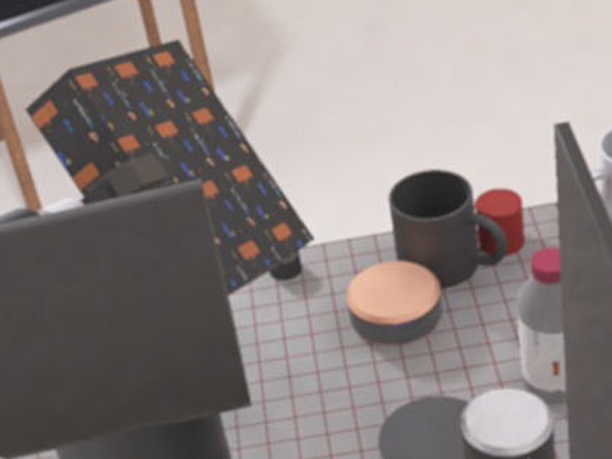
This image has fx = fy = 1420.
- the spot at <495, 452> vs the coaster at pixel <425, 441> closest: The spot at <495, 452>.
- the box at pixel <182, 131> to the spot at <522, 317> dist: 0.32 meters.
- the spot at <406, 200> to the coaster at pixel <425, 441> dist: 0.27 meters.
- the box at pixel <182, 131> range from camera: 1.16 meters.
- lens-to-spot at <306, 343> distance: 1.31 meters.
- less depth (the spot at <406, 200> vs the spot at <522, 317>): The spot at <522, 317>.
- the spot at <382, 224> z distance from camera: 2.58 meters.
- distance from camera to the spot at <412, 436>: 1.20 meters.
